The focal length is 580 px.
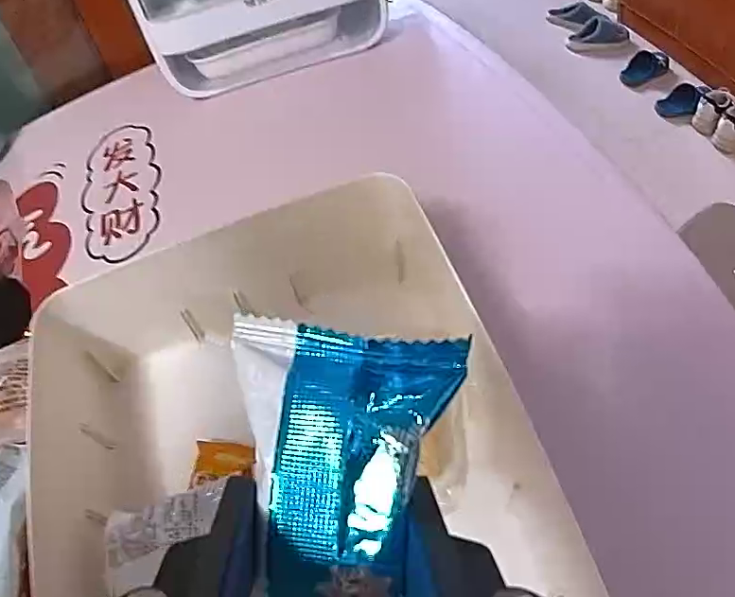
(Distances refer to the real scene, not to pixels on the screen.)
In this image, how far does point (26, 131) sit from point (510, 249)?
2.101 feet

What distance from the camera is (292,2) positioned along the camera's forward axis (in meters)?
0.52

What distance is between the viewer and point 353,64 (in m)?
0.59

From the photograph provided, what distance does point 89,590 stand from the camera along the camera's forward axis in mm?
253

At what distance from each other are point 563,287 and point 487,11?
2101 millimetres

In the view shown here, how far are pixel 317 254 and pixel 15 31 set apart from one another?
2.000 ft

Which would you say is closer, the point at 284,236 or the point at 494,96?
the point at 284,236

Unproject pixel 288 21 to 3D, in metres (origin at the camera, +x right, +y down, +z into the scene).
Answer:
(-0.076, -0.283, 0.538)

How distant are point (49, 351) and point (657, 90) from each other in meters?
1.92

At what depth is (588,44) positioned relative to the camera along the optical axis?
183.1 cm

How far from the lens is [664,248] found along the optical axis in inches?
15.08

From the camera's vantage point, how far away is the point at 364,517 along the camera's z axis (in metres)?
0.10

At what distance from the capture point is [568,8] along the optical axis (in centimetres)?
197.1

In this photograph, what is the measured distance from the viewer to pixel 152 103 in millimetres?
618

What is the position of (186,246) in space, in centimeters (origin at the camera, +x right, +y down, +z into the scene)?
(-10.8, -3.2, 33.4)

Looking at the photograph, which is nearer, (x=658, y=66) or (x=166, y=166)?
(x=166, y=166)

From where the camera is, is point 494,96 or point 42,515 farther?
point 494,96

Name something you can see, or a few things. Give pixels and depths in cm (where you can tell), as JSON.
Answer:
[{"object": "blue foil snack packet", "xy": [352, 447], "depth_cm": 10.7}, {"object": "orange packet", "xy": [221, 463]}, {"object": "white wrapper", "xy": [155, 532], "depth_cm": 24.6}]
